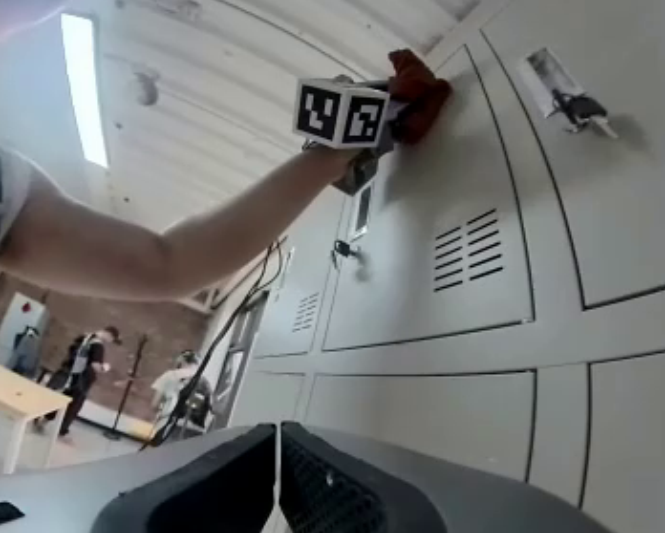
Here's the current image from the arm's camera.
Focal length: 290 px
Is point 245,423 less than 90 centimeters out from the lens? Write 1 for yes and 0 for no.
1

